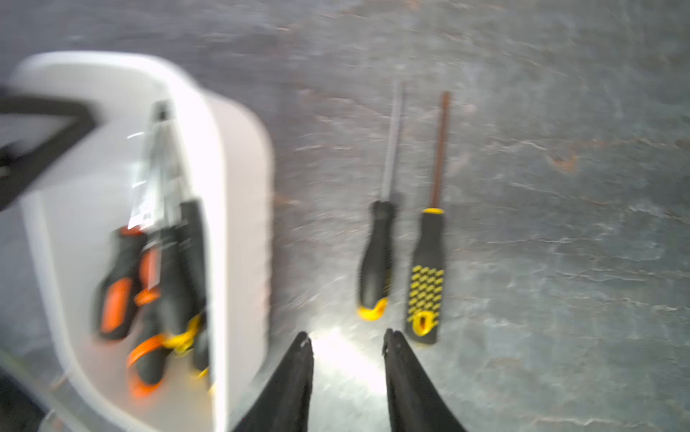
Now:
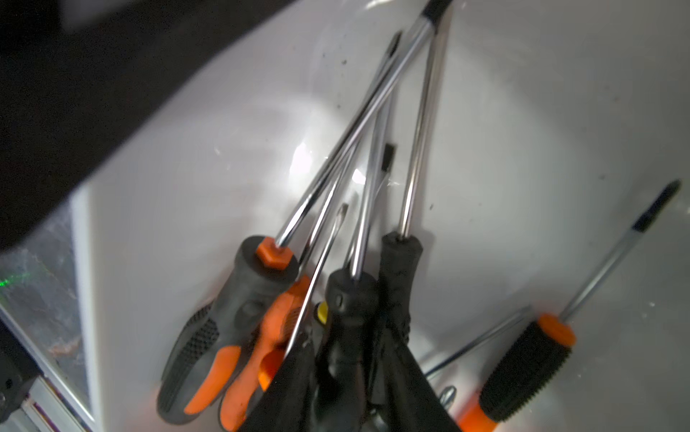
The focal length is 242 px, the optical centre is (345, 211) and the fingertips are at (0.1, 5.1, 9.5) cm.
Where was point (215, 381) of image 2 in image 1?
[125, 299]
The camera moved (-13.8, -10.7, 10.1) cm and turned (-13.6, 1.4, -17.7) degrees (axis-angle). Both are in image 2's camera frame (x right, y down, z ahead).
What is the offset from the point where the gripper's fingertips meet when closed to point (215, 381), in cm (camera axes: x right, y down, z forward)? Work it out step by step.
In image 1: (125, 299)
Lens distortion: small
Without the rotation = (125, 299) rotated by (13.6, -1.4, 17.7) degrees = (112, 170)
Parallax in y = 170 - 381 = -211 px
Pixels from centre = 170 - 211 = -41 px
Depth = (focal length × move down - pixels from centre × move ahead) / parallax = (242 × (-10.7) - (-41) × 10.1) / (-211) = (-2589.4 - (-414.1)) / (-211) = -2175.3 / (-211) = 10.3 cm
Right of the camera ≈ -5.5 cm
Down from the camera ≈ 6.8 cm
Offset = (right, down, depth) - fingertips = (-5.5, 6.8, 10.3) - (0.1, 5.1, 9.5) = (-5.6, 1.7, 0.8) cm
Between the fingers? no
